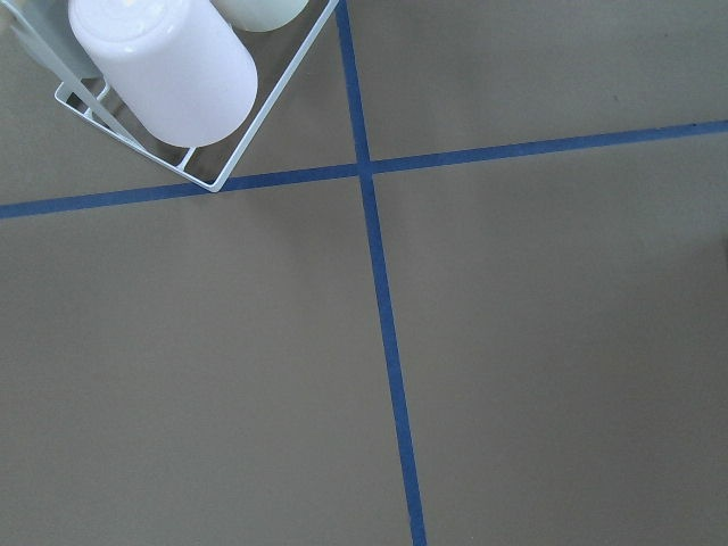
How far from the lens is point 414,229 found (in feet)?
1.291

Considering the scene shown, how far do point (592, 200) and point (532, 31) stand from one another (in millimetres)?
142

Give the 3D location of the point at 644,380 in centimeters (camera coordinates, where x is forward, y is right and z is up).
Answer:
(39.0, 20.7, -7.7)

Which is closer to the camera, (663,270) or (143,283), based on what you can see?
(143,283)

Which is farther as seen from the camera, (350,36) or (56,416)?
(350,36)

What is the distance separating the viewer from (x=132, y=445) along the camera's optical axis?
1.193 ft

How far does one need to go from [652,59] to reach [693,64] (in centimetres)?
3.4

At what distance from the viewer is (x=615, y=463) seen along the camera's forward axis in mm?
382

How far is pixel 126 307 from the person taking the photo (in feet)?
1.227

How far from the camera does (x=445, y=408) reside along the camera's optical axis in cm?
37.9

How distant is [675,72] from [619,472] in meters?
0.314

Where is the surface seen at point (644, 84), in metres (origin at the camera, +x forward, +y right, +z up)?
(0.418, 0.222, 0.152)

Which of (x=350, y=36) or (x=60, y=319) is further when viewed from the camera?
(x=350, y=36)

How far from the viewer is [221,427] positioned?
0.369 m

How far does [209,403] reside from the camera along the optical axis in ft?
1.214

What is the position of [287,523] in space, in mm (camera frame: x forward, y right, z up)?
(364, -53, -170)

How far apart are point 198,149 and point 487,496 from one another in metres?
0.325

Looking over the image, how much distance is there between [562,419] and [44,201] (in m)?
0.405

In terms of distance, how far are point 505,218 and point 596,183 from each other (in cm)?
7.7

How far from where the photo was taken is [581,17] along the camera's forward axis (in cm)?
42.1

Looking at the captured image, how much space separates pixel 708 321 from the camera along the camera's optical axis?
39.9 cm
